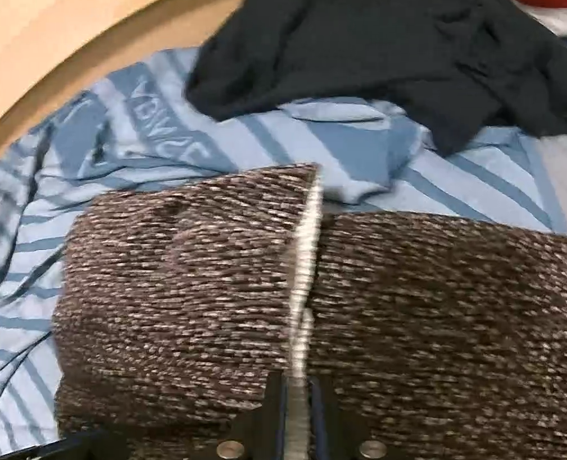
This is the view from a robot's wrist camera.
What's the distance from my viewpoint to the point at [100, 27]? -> Estimated at 33.5 cm.
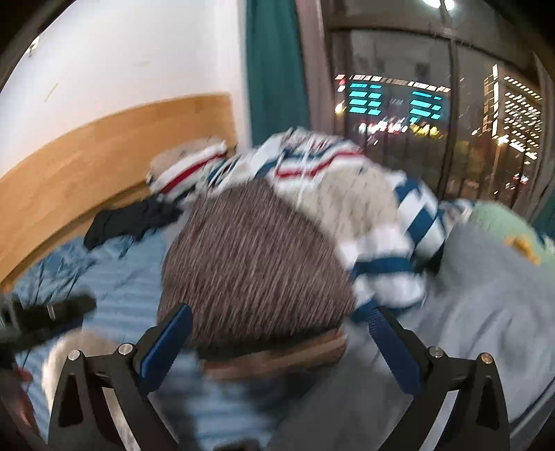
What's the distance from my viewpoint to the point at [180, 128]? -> Estimated at 83.3 cm.
